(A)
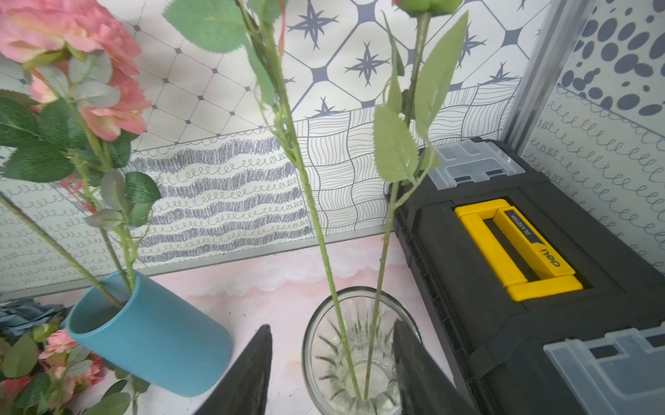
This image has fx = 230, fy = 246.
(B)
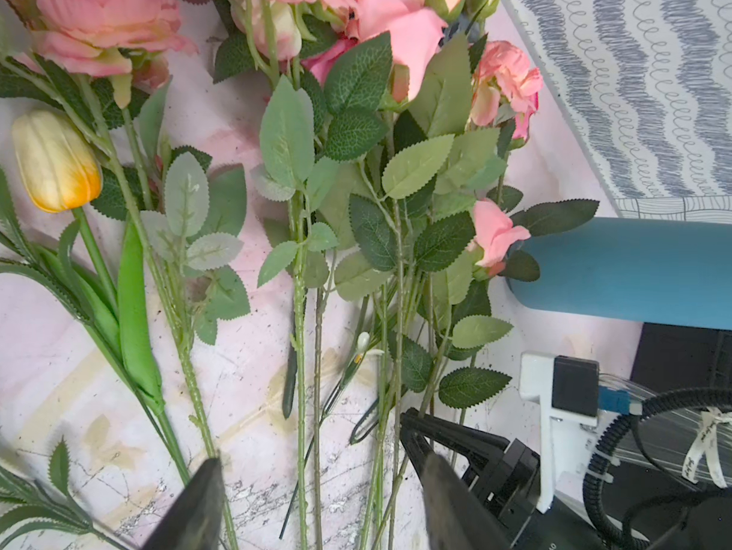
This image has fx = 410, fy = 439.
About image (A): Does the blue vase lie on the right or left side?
left

